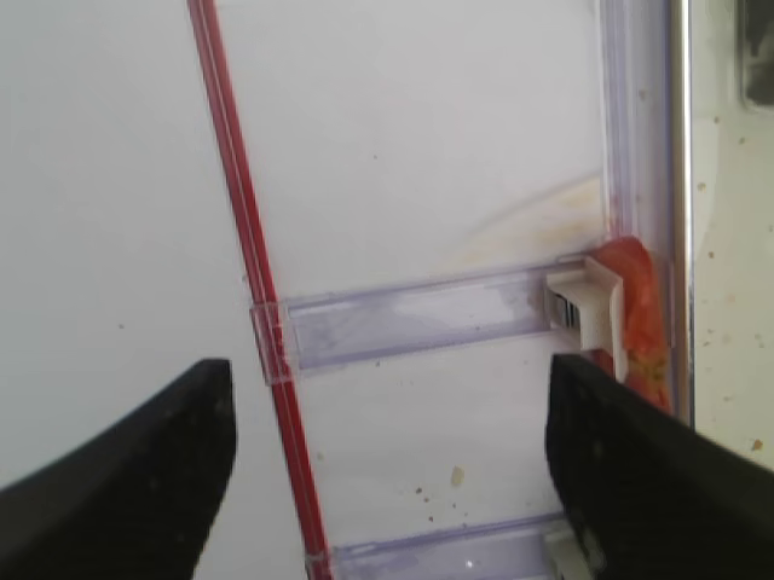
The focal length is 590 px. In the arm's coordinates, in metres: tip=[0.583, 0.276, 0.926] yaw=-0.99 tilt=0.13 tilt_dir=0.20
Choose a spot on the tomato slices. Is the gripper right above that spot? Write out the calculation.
Tomato slices: at (640, 317)
Going straight down, the gripper lands at: (370, 241)
Error right in the image ≈ 0.098 m
Error up in the image ≈ -0.018 m
Image right, in the arm's axes = (cos(yaw), sin(yaw)) = (cos(-0.99), sin(-0.99)) = (0.549, -0.836)
Image up, in the arm's axes = (-sin(yaw), cos(yaw)) = (0.836, 0.549)
Move = error right · image right + error up · image up = 0.098 · (0.549, -0.836) + (-0.018) · (0.836, 0.549) = (0.039, -0.092) m
Target = tip + move = (0.583, 0.276) + (0.039, -0.092) = (0.622, 0.184) m
Length of the move = √(0.039² + (-0.092)²) = 0.100 m
Lined up (within 0.02 m)? 0.100 ≥ 0.02, so no
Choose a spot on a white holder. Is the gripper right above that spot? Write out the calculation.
White holder: at (587, 312)
Going straight down, the gripper lands at: (370, 241)
Error right in the image ≈ 0.083 m
Error up in the image ≈ -0.020 m
Image right, in the arm's axes = (cos(yaw), sin(yaw)) = (cos(-0.99), sin(-0.99)) = (0.549, -0.836)
Image up, in the arm's axes = (-sin(yaw), cos(yaw)) = (0.836, 0.549)
Move = error right · image right + error up · image up = 0.083 · (0.549, -0.836) + (-0.020) · (0.836, 0.549) = (0.029, -0.080) m
Target = tip + move = (0.583, 0.276) + (0.029, -0.080) = (0.612, 0.196) m
Length of the move = √(0.029² + (-0.080)²) = 0.085 m
Lined up (within 0.02 m)? 0.085 ≥ 0.02, so no
